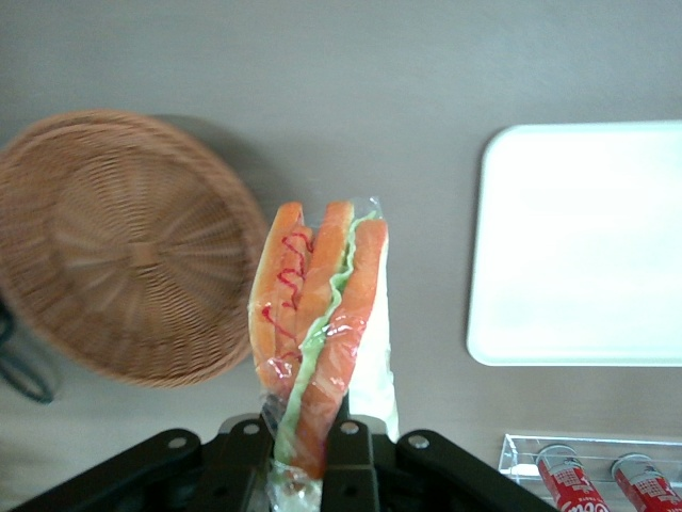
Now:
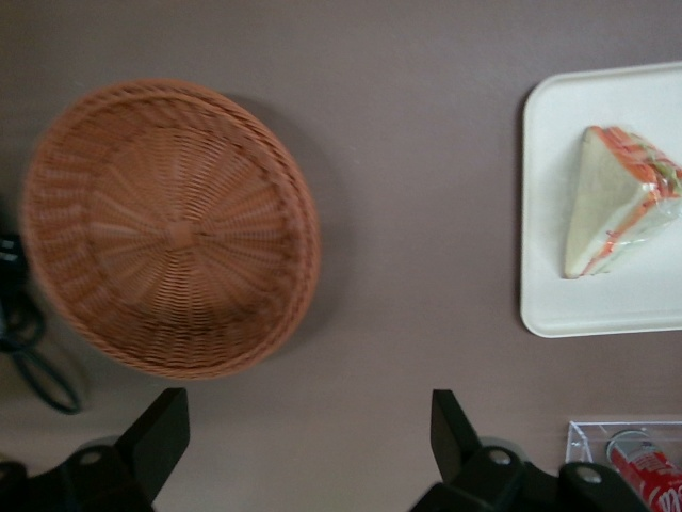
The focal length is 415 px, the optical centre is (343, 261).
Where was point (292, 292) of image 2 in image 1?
hidden
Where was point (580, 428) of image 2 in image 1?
[512, 440]
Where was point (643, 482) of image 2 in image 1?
[559, 495]
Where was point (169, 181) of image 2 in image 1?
[131, 200]
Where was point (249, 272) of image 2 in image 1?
[211, 290]
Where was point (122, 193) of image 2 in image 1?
[83, 208]
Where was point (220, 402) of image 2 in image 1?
[184, 400]
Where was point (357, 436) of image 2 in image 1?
hidden
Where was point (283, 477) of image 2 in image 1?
hidden
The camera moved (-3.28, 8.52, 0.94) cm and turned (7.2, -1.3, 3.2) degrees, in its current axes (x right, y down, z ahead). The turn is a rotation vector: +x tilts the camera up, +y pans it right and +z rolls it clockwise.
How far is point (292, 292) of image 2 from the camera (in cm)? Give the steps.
Match in image 1: hidden, so can't triangulate
Depth: about 40.7 cm
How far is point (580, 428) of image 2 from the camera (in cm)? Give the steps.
Match in image 1: (512, 440)
Lens distortion: small
With the camera's turn undone = (512, 440) rotated by (-7.2, 1.3, -3.2) degrees = (547, 497)
Parallax in y = 497 - 428 = 69 px
Pixels from centre = 497 - 261 = 236 px
Depth = (focal length * move down - pixels from centre * move ahead) / parallax = (415 * 8.52 - 236 * 0.94) / 69 = (3535.8 - 221.84) / 69 = 3313.96 / 69 = 48.0 cm
